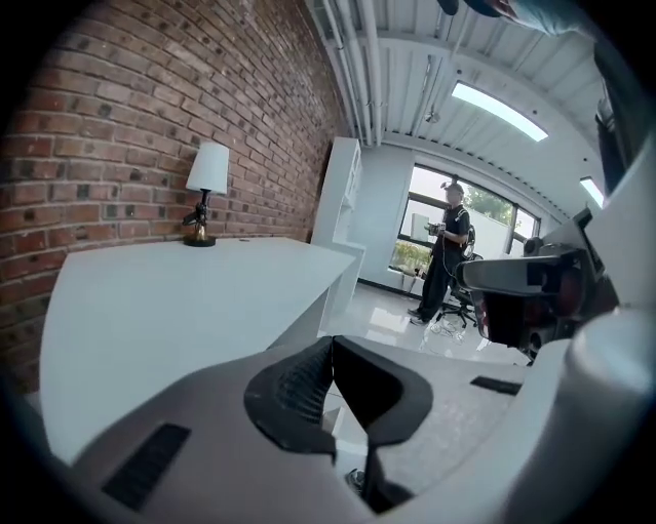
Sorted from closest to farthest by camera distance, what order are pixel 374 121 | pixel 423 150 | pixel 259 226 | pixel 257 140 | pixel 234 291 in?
pixel 234 291, pixel 257 140, pixel 259 226, pixel 374 121, pixel 423 150

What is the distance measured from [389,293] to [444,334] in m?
1.311

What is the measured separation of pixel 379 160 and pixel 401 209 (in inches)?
41.24

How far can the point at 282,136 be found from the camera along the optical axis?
0.861 meters

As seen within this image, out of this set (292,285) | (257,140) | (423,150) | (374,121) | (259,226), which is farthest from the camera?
(423,150)

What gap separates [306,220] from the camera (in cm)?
163.4

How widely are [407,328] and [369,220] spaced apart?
1.966 meters

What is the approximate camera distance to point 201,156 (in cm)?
39.6

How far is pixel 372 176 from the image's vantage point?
264.3 centimetres

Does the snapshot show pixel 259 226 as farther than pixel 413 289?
No

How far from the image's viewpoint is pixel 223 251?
0.531 meters

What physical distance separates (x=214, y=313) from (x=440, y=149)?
366.8 centimetres

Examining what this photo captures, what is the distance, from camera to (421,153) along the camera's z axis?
7.551 feet

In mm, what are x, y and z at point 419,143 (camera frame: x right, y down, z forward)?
(1679, -2204, 2177)

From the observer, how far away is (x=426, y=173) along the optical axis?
2.612 metres

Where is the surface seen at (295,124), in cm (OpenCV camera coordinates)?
(-24.6, -101.8, 90.8)

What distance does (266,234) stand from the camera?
106.7 centimetres

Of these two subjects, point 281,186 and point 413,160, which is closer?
point 281,186

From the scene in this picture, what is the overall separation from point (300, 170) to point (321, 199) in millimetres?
458

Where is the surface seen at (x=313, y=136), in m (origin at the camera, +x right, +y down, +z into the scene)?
(-0.136, -1.157, 1.194)

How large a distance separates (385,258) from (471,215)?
7.119 ft

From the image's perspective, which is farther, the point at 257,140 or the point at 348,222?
the point at 348,222

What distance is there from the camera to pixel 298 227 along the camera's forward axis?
1513 millimetres
